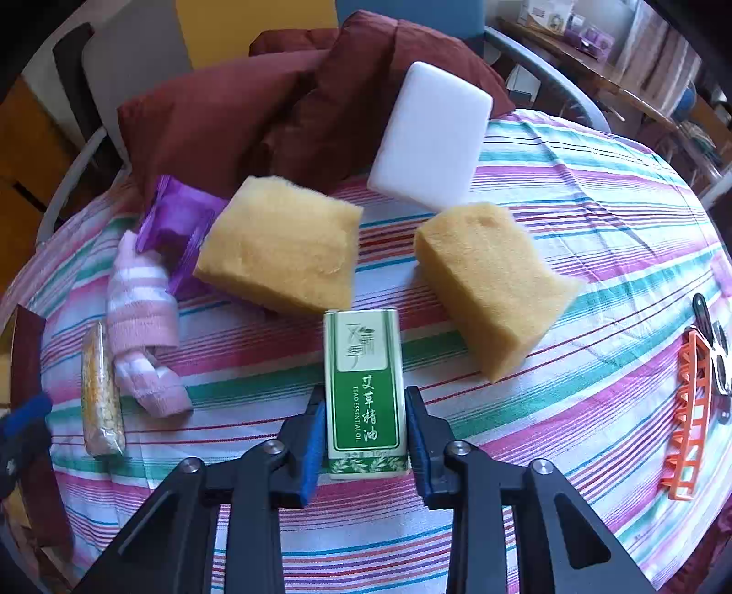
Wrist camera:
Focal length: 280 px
Prompt: Before I pick it up, is the green box at <364, 382> wider than 10 mm?
Response: yes

Prompt: Range to the green box at <364, 382>? Give it in millimetres. Tell me briefly.
Response: 107 mm, roughly.

